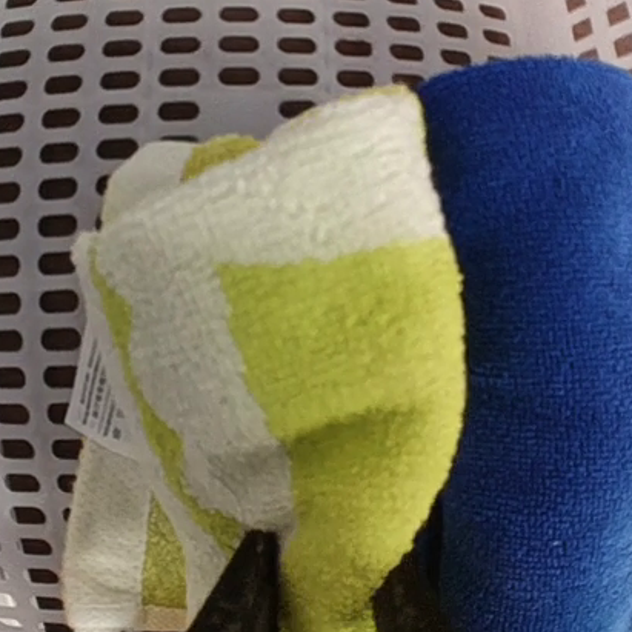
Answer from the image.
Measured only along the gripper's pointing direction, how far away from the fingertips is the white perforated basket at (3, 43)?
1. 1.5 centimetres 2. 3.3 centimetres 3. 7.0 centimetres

3. 7.0 centimetres

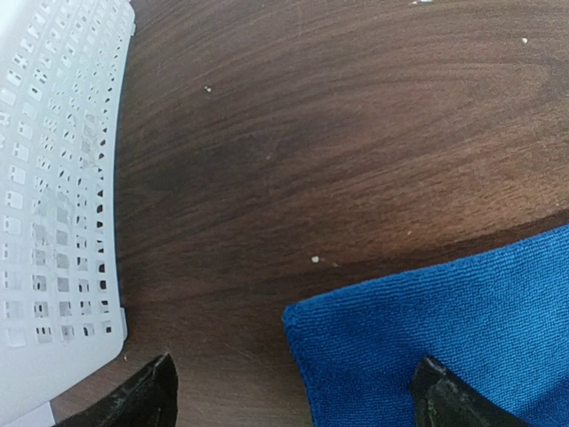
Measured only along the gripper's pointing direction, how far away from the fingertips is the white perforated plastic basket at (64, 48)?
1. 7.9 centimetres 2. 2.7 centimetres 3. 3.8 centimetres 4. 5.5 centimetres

1. 7.9 centimetres

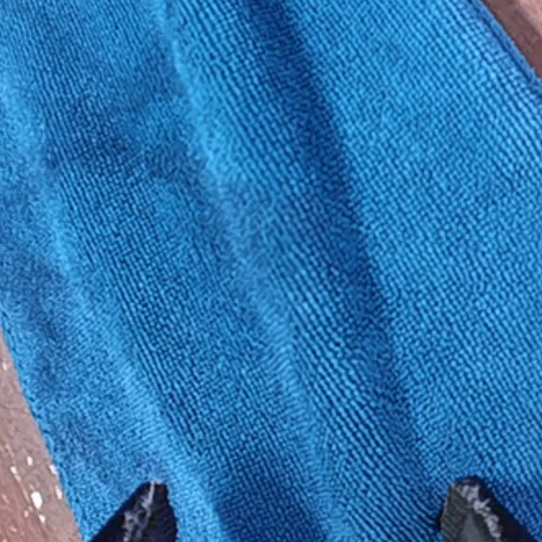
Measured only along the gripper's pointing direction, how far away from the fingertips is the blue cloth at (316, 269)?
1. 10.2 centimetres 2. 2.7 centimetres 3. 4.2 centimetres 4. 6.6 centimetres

2. 2.7 centimetres

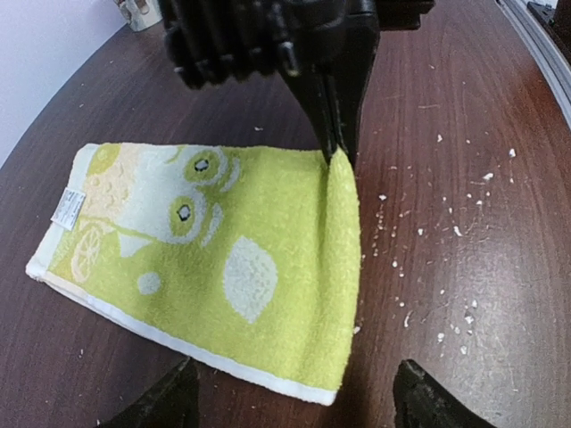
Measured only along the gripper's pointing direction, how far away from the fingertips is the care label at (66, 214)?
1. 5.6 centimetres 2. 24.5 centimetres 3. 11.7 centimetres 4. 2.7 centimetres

3. 11.7 centimetres

